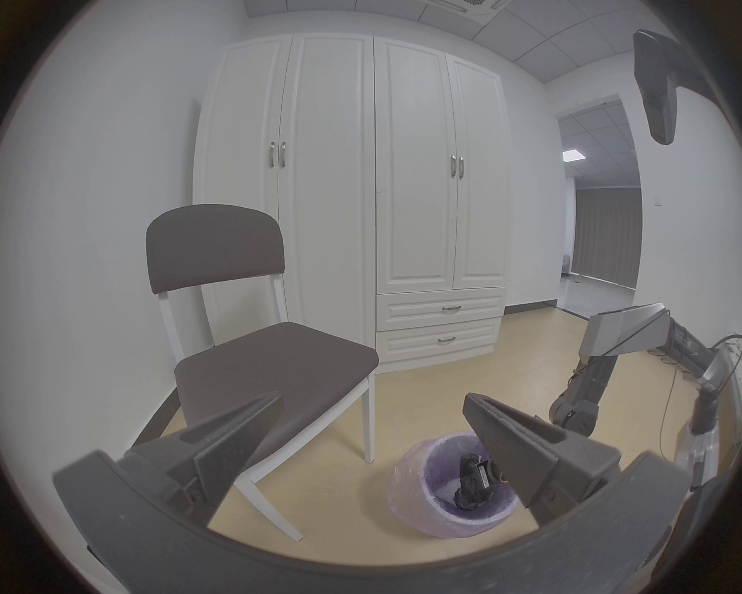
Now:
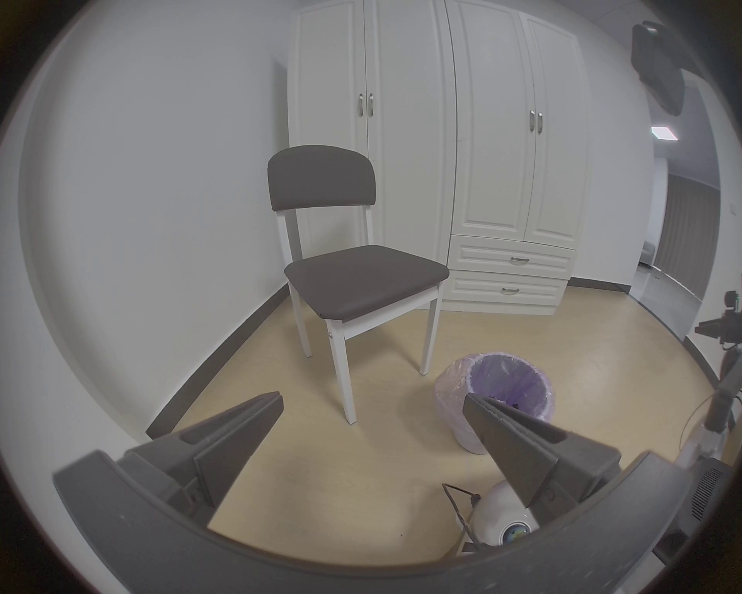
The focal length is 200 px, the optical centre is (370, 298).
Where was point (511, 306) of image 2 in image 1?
[449, 354]
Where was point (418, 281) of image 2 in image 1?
[339, 387]
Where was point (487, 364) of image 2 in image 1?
[442, 451]
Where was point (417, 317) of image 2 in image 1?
hidden
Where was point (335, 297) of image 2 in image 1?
hidden
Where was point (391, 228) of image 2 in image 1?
[309, 294]
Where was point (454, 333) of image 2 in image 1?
[396, 400]
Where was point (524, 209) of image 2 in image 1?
[450, 257]
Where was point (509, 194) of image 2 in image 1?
[434, 244]
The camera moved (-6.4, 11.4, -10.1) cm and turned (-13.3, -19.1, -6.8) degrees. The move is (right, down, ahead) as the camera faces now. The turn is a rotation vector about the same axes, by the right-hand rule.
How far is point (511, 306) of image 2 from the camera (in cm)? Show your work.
Same point in image 1: (449, 354)
Lens distortion: too large to triangulate
Depth ≈ 104.9 cm
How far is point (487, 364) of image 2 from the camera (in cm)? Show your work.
Same point in image 1: (442, 451)
Lens distortion: too large to triangulate
Depth ≈ 49.0 cm
